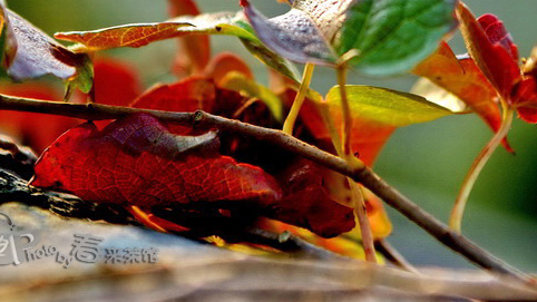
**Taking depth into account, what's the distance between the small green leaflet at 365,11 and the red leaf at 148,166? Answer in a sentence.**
Between the small green leaflet at 365,11 and the red leaf at 148,166, the distance is 48 mm.

